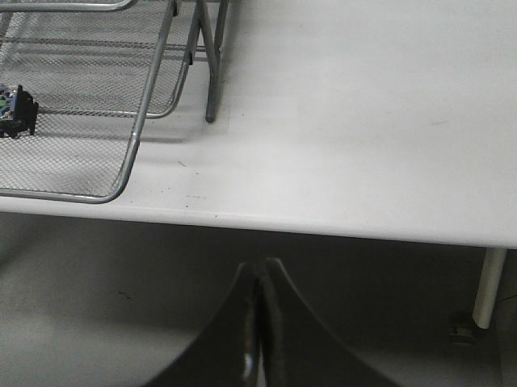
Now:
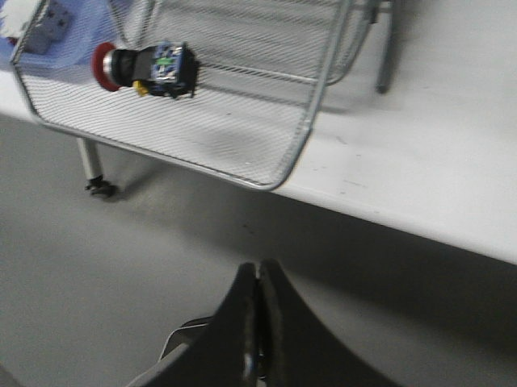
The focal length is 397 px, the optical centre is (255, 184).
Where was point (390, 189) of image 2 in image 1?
[227, 196]
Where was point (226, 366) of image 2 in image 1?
on the gripper
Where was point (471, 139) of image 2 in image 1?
[281, 149]
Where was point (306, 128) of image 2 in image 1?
[133, 137]
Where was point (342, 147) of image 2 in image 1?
[183, 169]
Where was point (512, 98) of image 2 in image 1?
[304, 116]
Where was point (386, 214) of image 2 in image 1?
[226, 217]
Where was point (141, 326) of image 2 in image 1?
out of view
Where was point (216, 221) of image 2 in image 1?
[89, 295]
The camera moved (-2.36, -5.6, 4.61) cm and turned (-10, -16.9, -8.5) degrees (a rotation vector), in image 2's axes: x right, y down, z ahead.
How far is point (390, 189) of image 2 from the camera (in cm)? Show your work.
Match in image 1: (227, 196)
Lens distortion: small
Without the rotation = (227, 196) rotated by (10, 16.9, 8.5) degrees = (350, 130)
Parallax in y = 130 − 189 = -59 px
Pixels from centre = 130 − 184 = -54 px
Depth = (focal length × move down − pixels from centre × move ahead) ÷ parallax = (397 × (-5.6) − (-54) × 4.61) ÷ (-59) = (-2223.2 − (-248.94)) ÷ (-59) = -1974.26 ÷ (-59) = 33.5 cm
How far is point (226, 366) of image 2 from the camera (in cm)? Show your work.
Match in image 1: it moves with the camera, so can't triangulate
Estimated depth ≈ 6.5 cm
